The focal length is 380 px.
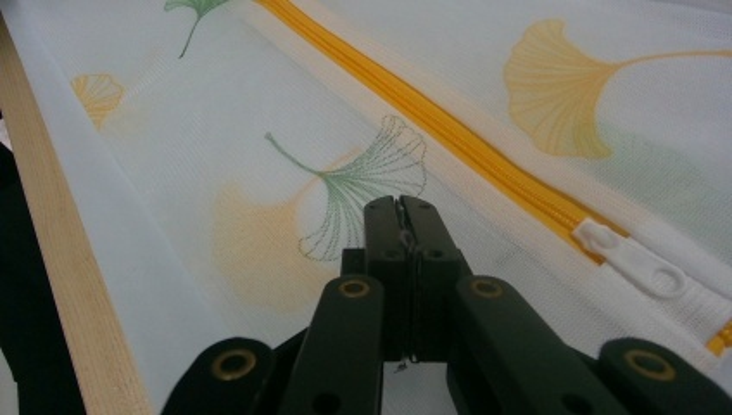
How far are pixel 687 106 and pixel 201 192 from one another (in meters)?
0.159

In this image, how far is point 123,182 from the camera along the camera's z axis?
0.148m

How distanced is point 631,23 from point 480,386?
13.2 cm

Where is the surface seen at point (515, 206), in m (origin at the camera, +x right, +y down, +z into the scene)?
(0.043, 0.000, 0.108)

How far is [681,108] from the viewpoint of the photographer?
109mm

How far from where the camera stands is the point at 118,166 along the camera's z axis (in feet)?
0.498

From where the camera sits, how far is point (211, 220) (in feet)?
0.432

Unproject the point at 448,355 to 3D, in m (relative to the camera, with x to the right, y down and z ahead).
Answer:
(0.017, 0.030, 0.075)

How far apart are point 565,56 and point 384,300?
108 mm

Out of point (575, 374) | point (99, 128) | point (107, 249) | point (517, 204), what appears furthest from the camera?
point (99, 128)

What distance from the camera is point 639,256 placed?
94 millimetres

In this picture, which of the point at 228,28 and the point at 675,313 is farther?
the point at 228,28

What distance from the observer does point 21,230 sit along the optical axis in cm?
17.9

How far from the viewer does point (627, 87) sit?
0.115 metres

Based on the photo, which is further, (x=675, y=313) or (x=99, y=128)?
(x=99, y=128)

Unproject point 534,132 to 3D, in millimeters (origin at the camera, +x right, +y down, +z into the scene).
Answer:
(52, -23, 116)

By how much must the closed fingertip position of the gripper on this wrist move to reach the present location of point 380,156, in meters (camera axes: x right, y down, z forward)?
(-0.004, -0.023, 0.013)

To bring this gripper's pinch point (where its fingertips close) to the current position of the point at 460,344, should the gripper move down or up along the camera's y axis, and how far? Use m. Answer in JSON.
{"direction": "down", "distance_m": 0.019}

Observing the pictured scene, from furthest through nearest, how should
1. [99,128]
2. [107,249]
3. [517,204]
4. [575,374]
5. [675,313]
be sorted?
[99,128] > [107,249] > [517,204] > [675,313] > [575,374]

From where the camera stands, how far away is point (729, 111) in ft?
0.348

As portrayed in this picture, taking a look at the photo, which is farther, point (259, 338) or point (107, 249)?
point (107, 249)

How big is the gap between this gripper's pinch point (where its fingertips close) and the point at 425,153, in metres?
0.028

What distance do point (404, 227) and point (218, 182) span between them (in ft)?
0.271

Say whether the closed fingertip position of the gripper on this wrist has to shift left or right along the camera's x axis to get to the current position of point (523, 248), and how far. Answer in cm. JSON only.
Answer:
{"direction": "right", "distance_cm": 3.5}

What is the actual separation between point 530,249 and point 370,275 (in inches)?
2.08

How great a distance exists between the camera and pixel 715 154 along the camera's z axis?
102mm

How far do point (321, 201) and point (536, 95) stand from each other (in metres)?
0.077
